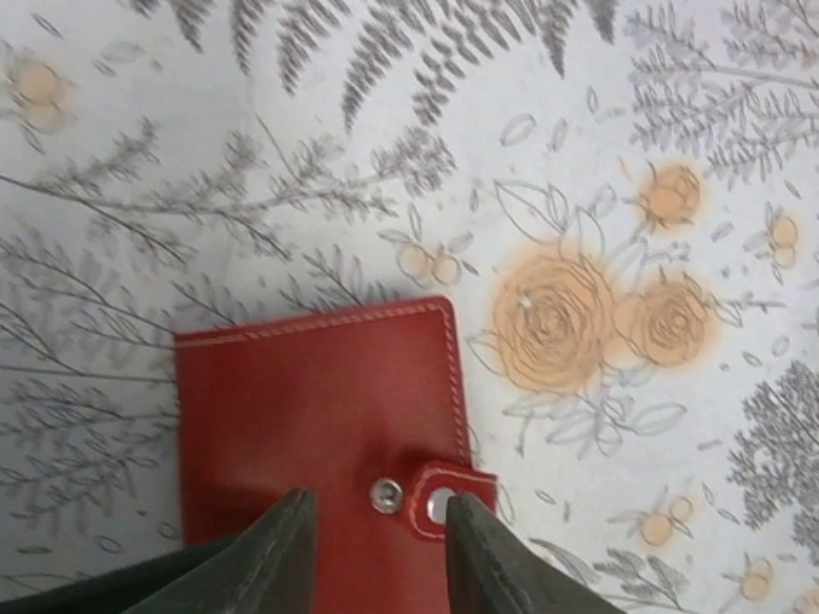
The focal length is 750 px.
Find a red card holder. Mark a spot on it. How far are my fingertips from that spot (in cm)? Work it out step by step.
Where the fingertips would meet: pixel (379, 510), depth ≈ 14.9 cm
Red card holder: pixel (323, 396), depth ≈ 19.7 cm
Forward = object depth - fingertip depth = 19.7 - 14.9 = 4.8 cm
Right of the fingertips ≈ -1.5 cm
Down from the fingertips ≈ -2.4 cm
Total distance = √(forward² + right² + down²) = √(4.8² + (-1.5)² + (-2.4)²) = 5.6 cm
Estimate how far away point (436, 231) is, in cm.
21.5
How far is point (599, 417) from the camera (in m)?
0.236
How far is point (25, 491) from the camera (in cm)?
19.3
